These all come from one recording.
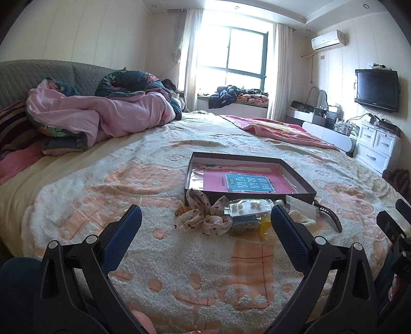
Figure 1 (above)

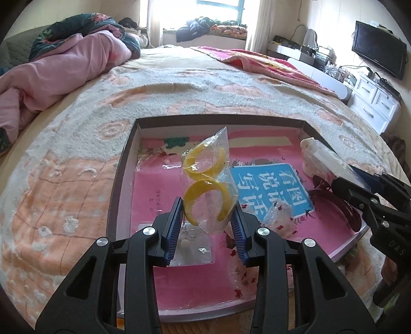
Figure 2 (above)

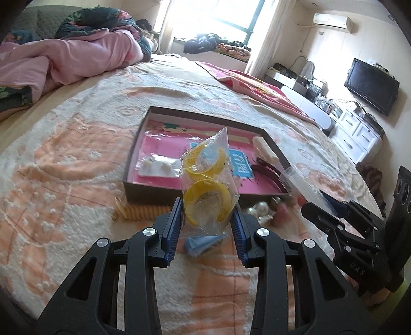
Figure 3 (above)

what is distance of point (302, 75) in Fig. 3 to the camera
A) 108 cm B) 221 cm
B)
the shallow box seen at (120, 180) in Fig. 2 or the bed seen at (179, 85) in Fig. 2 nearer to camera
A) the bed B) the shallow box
B)
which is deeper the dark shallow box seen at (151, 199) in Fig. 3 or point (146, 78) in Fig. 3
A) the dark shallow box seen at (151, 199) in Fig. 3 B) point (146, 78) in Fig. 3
B)
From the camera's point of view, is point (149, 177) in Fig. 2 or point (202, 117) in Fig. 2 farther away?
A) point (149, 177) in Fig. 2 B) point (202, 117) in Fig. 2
B)
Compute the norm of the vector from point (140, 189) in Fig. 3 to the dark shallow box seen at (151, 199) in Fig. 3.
2 cm
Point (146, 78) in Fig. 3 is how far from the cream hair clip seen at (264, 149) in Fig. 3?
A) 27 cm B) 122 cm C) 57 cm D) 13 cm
C)
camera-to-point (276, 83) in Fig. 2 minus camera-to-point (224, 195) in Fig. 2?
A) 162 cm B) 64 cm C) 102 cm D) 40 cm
D)
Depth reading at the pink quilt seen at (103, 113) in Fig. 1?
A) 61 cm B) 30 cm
A)
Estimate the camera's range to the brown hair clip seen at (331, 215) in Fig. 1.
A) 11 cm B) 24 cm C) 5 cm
B)
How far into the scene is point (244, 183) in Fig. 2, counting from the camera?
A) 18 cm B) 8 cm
A)
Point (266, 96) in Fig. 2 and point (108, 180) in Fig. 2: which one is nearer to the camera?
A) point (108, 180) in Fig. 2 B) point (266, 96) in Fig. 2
A)
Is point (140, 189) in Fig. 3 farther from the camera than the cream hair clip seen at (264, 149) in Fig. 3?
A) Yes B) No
B)
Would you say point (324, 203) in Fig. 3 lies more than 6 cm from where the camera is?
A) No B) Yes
B)
